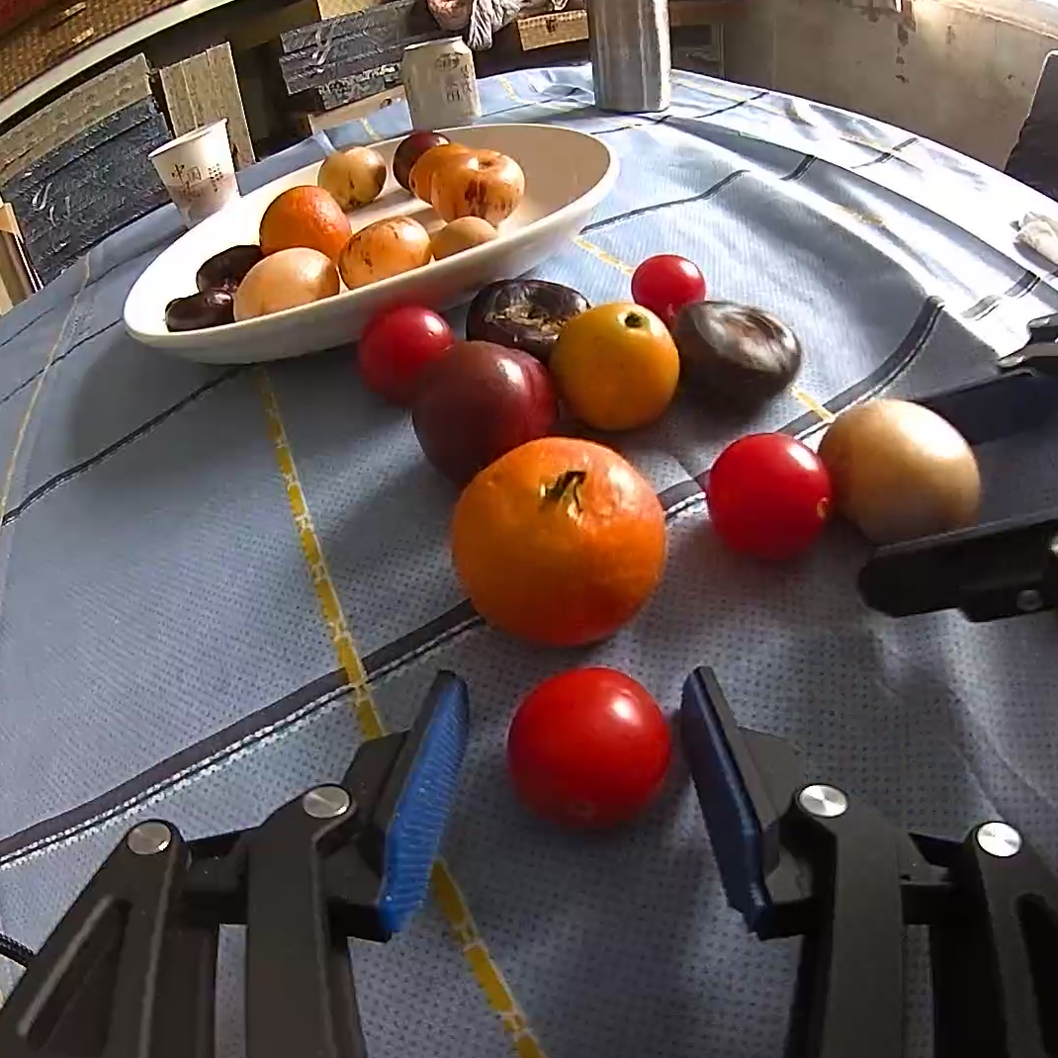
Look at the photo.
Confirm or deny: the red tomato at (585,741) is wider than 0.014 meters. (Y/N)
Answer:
Y
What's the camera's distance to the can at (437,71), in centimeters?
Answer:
40 centimeters
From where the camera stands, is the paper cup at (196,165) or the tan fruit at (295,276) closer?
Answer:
the tan fruit
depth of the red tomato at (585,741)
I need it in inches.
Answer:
4 inches
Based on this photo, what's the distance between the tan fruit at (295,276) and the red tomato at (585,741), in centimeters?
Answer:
20 centimeters
